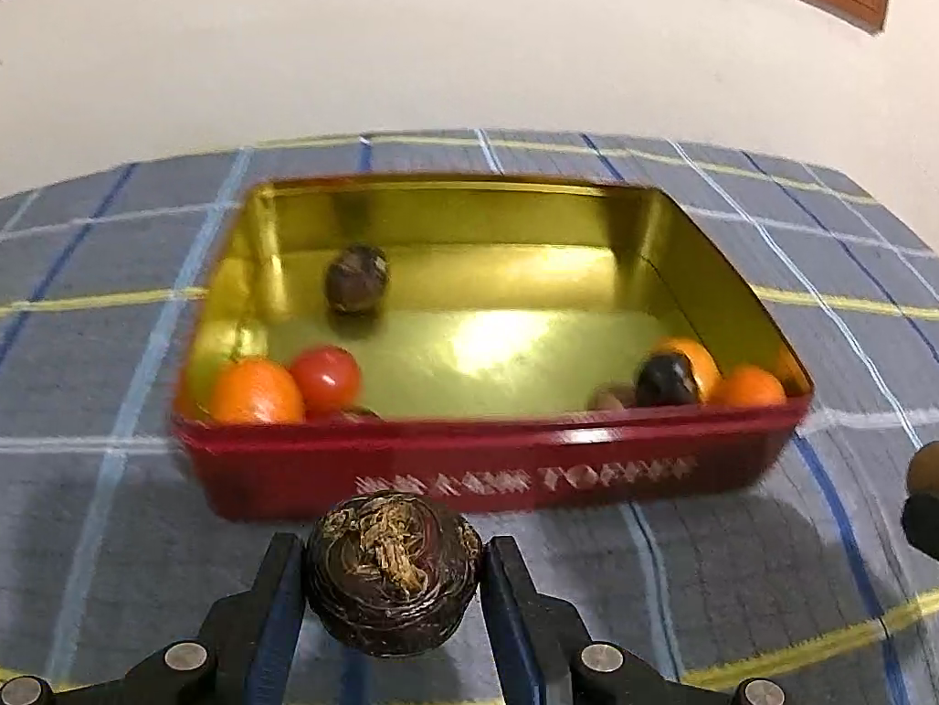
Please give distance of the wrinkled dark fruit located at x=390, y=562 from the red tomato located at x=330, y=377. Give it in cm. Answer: 11.8
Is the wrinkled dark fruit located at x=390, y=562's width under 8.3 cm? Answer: yes
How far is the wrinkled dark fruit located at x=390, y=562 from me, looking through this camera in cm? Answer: 10.3
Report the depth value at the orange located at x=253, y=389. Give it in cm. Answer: 18.8
